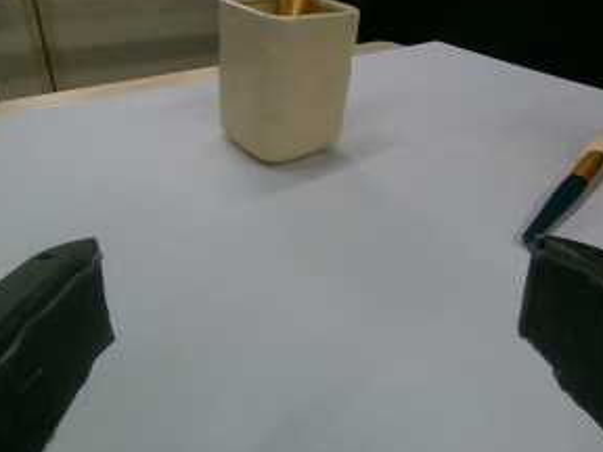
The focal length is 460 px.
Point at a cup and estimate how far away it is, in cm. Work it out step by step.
Pixel: (285, 53)
Edges: (289, 17), (289, 160)
Size in pixels = 160 - 17 = 143 px
Physical size ~ 10.0 cm
Depth = focal length * physical size / size in pixels = 460 * 10.0 / 143 = 32.2 cm
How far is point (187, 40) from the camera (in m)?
1.613
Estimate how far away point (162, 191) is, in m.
0.313
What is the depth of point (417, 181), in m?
0.346
